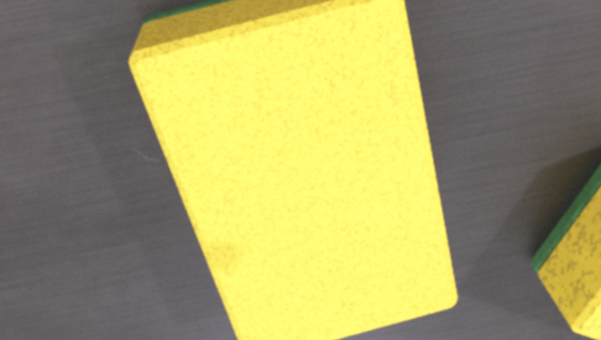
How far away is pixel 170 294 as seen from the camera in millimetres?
248

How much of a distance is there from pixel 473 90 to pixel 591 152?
0.174 feet

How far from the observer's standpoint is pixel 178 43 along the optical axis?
17.0 cm

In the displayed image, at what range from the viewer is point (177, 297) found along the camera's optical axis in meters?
0.25

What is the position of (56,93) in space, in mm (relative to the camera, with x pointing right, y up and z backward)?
(-72, 23, -208)

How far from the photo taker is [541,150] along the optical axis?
0.23 m

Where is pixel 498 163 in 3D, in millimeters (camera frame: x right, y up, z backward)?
(69, 2, -234)

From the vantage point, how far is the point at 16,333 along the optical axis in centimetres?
25.0

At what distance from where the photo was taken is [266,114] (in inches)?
7.08

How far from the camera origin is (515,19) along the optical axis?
0.684 feet

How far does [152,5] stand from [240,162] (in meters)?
0.05

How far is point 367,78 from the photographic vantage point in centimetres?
17.7

